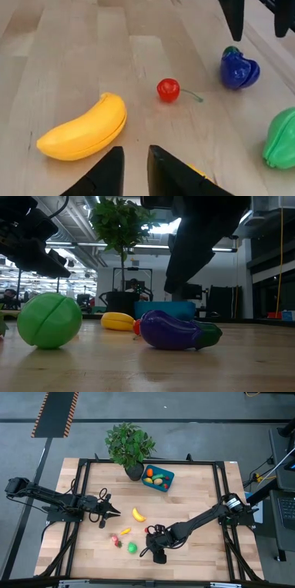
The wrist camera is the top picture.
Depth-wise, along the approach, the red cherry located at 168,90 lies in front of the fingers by sixteen centimetres.
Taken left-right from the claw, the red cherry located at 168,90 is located five centimetres to the right.
